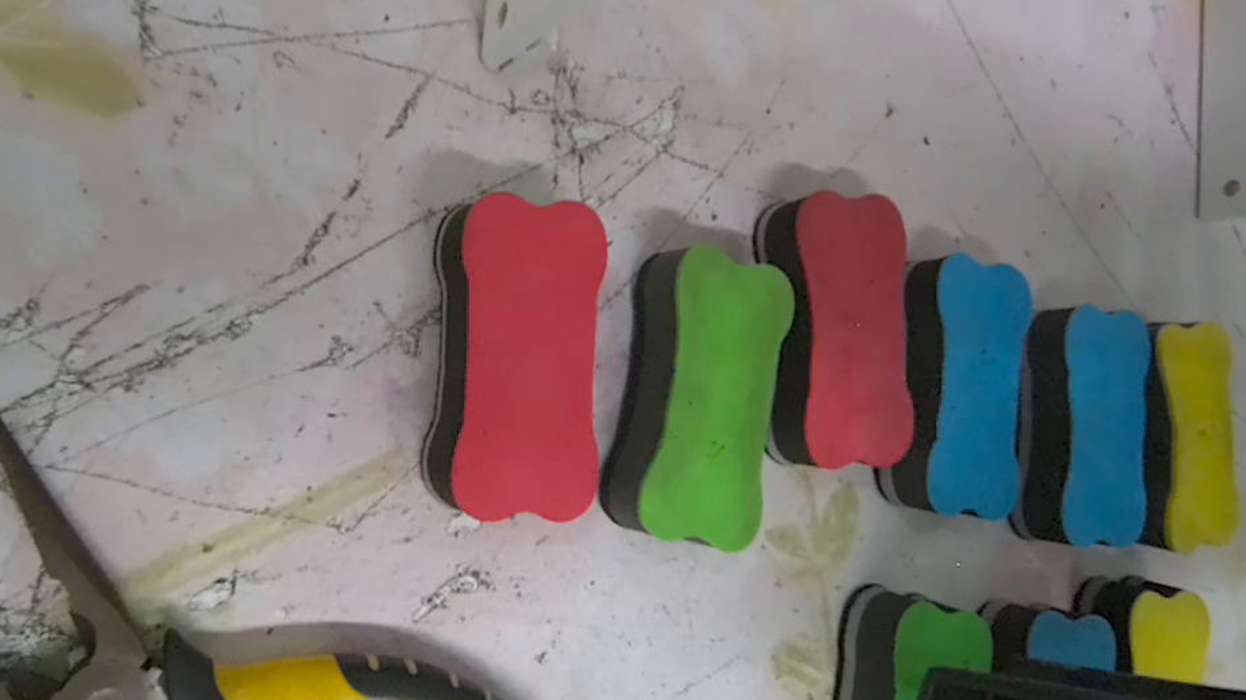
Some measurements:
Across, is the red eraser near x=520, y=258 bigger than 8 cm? No.
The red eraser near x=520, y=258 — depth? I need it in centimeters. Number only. 21
